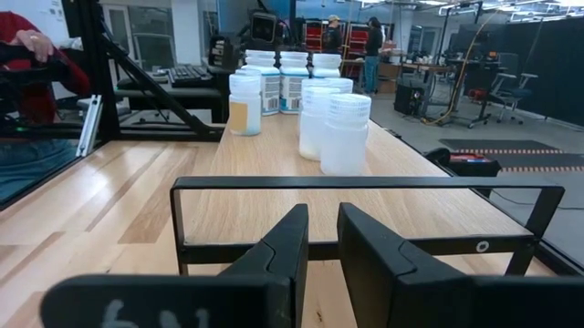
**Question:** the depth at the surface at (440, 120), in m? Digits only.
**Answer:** 3.79

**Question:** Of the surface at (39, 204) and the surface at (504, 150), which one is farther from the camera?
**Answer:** surface at (504, 150)

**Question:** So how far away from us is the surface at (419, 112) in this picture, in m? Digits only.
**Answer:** 4.11

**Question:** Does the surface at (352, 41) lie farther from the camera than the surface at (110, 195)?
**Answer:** Yes.

